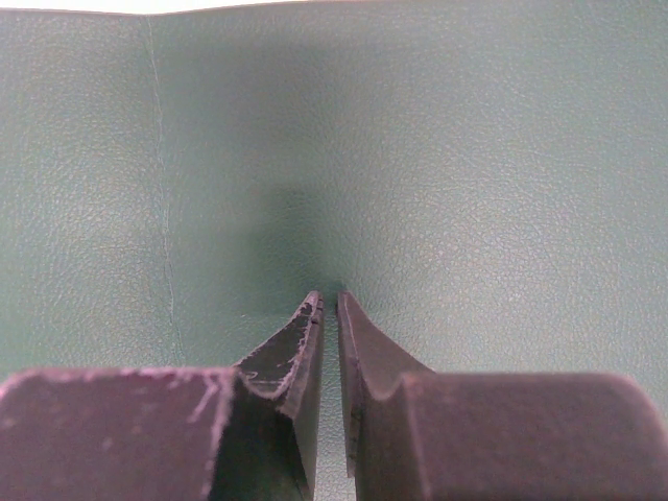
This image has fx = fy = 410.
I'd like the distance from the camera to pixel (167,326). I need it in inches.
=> 6.0 inches
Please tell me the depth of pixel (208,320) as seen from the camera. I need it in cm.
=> 15.1 centimetres
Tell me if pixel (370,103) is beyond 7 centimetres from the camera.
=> yes
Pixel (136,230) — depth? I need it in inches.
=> 5.7 inches
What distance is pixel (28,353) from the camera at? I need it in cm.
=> 15.3 centimetres
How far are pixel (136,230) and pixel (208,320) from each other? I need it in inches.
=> 1.6 inches
